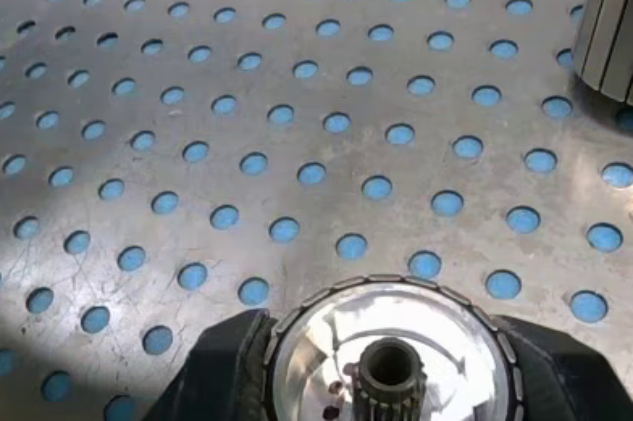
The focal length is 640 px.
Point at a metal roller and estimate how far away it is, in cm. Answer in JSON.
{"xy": [385, 418], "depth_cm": 8.2}
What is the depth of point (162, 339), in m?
0.127
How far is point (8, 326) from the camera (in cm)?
13.4
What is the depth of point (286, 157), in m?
0.147
